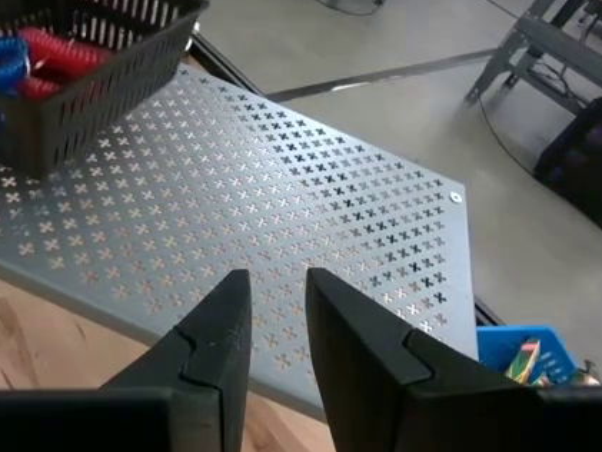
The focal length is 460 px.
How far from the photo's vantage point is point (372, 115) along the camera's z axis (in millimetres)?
2616

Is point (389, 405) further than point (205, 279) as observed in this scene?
No

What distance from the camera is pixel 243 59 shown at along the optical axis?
8.292 ft

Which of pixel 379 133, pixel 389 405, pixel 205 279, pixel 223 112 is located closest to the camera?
pixel 389 405

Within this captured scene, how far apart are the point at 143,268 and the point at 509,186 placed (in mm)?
2679

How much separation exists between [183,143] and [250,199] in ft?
0.19

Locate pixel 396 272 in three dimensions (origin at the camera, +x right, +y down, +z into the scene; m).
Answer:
(0.056, 0.028, 0.287)

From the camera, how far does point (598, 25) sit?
125.48 inches

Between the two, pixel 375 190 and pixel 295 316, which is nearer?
pixel 295 316

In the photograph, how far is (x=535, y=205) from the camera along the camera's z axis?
2592 mm

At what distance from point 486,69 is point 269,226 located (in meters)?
3.19

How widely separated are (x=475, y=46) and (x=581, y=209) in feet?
5.90

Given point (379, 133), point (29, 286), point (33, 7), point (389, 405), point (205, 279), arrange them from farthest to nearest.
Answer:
point (379, 133), point (33, 7), point (205, 279), point (29, 286), point (389, 405)

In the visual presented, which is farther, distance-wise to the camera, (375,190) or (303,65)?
(303,65)

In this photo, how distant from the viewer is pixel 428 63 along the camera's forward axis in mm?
3342

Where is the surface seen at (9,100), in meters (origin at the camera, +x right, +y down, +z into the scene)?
(-0.115, -0.050, 0.170)

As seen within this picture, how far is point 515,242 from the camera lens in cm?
231.3

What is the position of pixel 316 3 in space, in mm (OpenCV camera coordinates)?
(109, -1611, 3372)

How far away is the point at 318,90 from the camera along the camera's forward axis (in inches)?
101.49

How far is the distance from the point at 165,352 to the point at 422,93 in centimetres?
314.2

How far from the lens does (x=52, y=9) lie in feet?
0.90

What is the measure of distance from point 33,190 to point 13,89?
0.201 feet

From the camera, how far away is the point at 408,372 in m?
0.07
